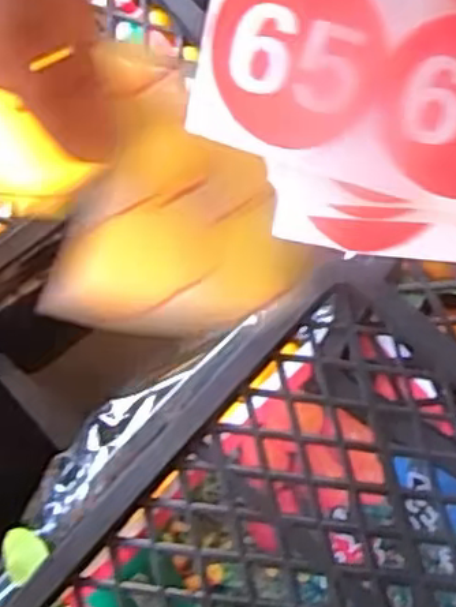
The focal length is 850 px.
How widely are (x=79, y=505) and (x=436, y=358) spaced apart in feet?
0.945

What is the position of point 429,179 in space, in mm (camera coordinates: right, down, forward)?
(58, -36, 239)

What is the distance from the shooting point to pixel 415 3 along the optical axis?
9.11 inches

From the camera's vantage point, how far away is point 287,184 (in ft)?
0.856

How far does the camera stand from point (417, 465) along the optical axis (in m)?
0.622

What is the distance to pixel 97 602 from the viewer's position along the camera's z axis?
24.15 inches

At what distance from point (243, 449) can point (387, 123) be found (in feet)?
1.466

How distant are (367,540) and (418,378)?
12.0 centimetres

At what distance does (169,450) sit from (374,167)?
1.393 feet

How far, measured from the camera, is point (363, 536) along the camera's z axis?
0.607 meters

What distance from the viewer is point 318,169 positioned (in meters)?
0.248

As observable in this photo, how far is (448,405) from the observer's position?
620 mm

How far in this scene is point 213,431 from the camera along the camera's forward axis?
62.3 cm

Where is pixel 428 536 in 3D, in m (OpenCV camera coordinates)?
(0.145, 0.167, 0.614)

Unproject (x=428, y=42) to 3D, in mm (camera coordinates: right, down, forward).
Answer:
(57, -74, 233)

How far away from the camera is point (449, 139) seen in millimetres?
237
